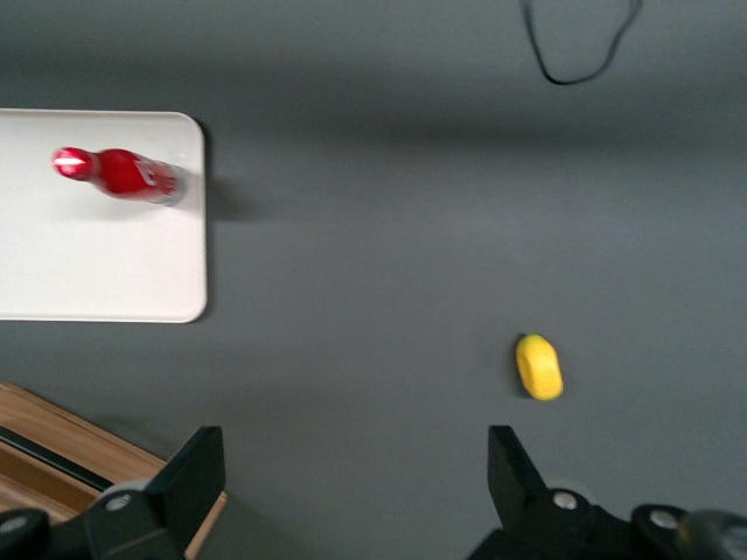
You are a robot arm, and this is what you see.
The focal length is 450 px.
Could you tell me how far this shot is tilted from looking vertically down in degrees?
6
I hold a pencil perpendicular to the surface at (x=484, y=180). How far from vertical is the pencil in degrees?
0
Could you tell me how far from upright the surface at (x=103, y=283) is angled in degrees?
90
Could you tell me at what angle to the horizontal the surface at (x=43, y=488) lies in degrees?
81
